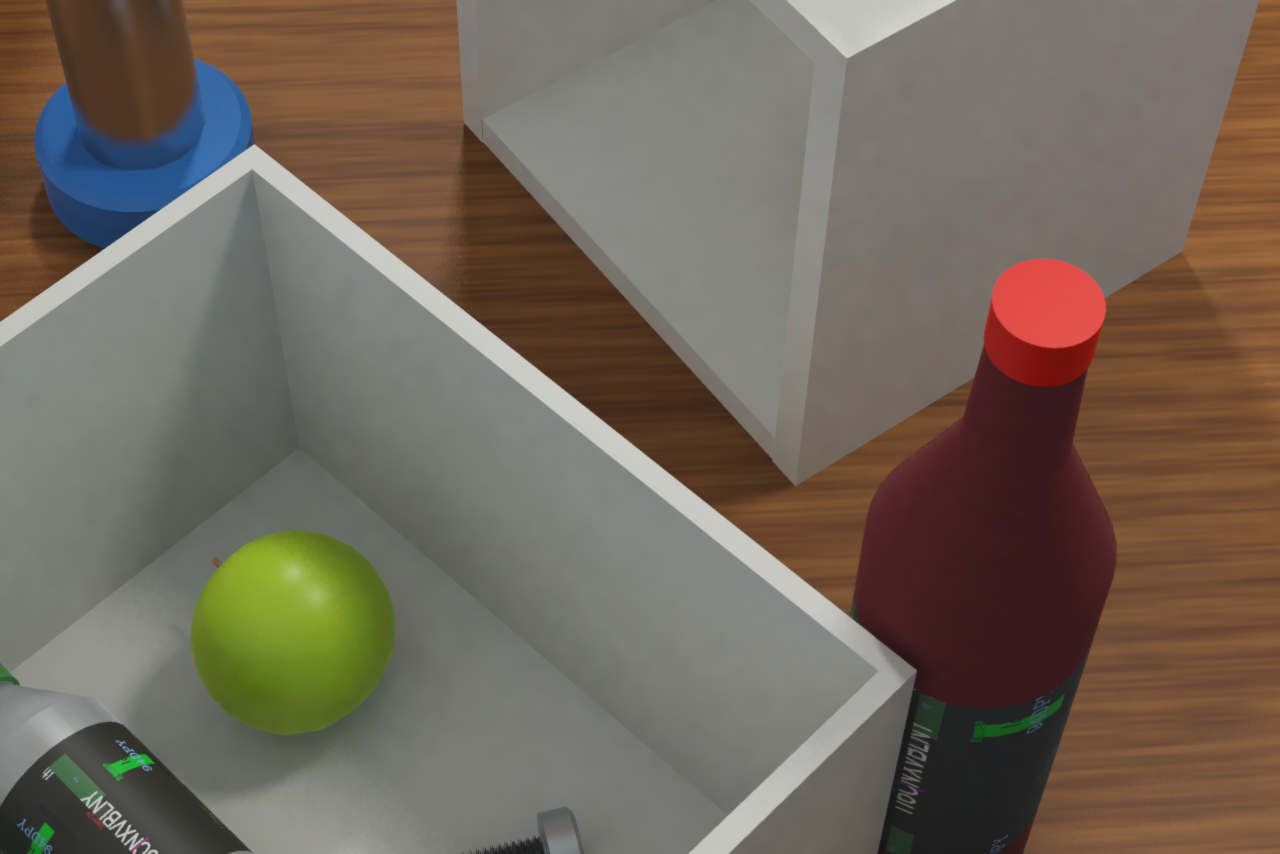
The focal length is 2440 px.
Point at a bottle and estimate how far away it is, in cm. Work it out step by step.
Position in the image: (992, 575)
Edges: (863, 539), (1111, 581)
Size in the image = √((1111 − 863)² + (581 − 539)²) = 252 px
True size ≈ 7.4 cm
Depth = focal length × true size ÷ size in the image = 2440 × 7.4 ÷ 252 = 71.7 cm
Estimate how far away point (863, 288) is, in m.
0.890
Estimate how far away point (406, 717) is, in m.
0.905
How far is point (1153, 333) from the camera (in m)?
1.019
